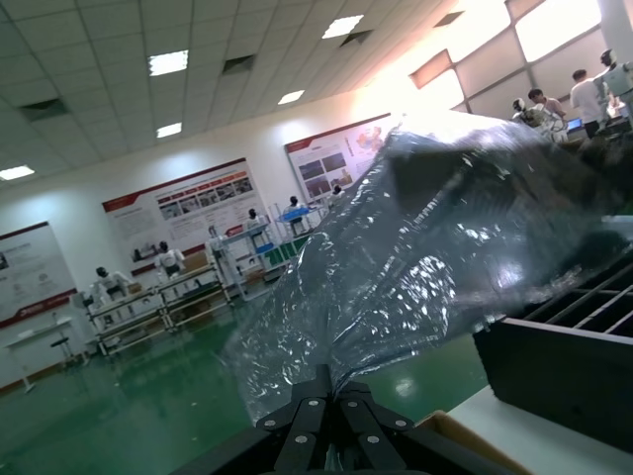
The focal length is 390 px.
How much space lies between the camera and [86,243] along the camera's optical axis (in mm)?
6679

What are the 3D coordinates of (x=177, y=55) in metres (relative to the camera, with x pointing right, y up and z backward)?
(-1.686, 2.223, -4.765)

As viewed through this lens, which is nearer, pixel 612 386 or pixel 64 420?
pixel 612 386

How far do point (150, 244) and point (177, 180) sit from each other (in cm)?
130.1

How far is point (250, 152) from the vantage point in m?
7.76

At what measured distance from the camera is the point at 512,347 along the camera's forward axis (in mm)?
545

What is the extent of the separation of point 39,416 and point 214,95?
4898 mm

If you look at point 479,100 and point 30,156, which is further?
point 479,100

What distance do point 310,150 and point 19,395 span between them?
6.28 metres

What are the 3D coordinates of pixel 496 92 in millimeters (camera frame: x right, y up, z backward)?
(3325, 2614, -7033)

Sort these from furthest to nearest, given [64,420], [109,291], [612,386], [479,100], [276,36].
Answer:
[479,100], [109,291], [276,36], [64,420], [612,386]

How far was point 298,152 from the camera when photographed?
25.788 feet

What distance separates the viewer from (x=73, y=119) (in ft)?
17.24

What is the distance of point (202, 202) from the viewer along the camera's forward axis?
7.38m

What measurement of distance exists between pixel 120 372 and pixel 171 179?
372.3 centimetres

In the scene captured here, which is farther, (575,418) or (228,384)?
(228,384)

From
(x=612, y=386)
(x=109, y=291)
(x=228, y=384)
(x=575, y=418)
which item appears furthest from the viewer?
(x=109, y=291)

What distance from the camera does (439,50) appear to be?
303.37 inches

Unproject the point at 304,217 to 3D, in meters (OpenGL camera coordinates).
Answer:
(-0.166, 0.316, -6.643)

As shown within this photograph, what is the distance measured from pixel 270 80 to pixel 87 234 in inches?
162.67

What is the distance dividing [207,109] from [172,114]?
23.65 inches

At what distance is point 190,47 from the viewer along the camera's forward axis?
4.71 metres

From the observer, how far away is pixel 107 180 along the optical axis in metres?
6.98
